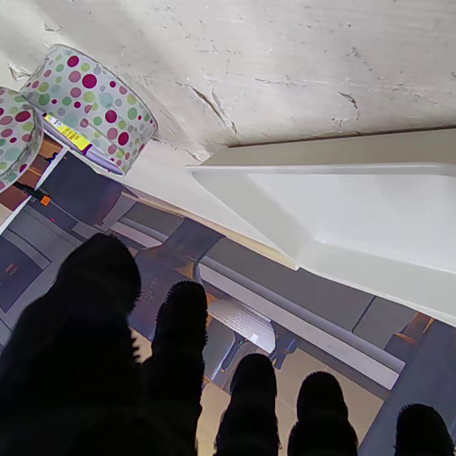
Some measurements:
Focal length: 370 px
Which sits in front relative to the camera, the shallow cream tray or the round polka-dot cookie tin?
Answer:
That would be the shallow cream tray.
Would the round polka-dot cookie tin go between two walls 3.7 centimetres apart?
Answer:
no
